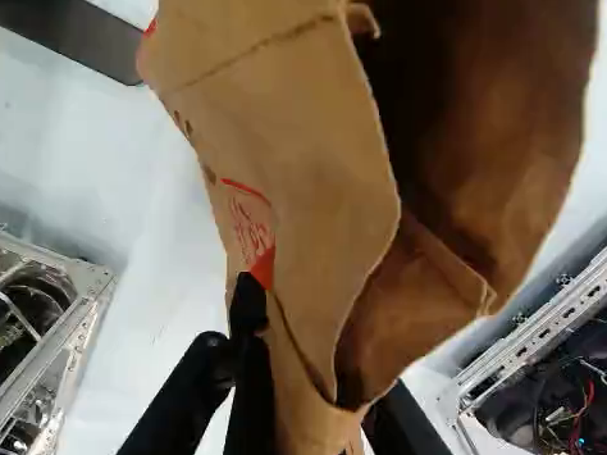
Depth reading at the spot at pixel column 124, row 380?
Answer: Approximately 62.0 cm.
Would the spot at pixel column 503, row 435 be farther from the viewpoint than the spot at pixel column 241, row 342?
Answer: Yes.
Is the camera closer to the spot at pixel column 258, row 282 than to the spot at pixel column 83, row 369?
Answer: Yes.
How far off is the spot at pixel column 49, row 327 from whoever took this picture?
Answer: Approximately 39.9 cm.
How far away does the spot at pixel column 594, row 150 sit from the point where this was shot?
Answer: Approximately 49.5 cm.
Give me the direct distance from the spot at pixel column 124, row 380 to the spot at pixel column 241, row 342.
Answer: Approximately 65.9 cm.
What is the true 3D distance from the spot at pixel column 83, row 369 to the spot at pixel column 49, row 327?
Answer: Approximately 26.7 cm.
